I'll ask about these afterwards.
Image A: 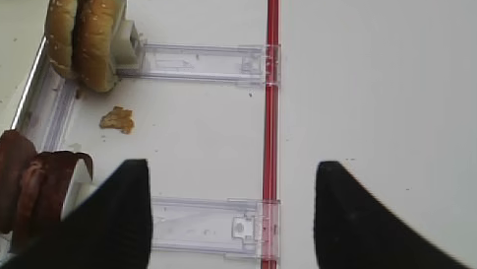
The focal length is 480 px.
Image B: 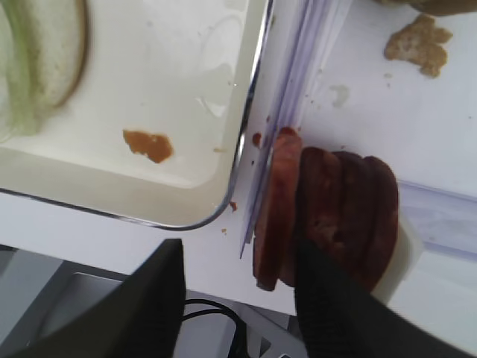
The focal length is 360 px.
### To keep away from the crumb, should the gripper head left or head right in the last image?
Left

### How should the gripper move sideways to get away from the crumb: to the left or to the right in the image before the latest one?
Right

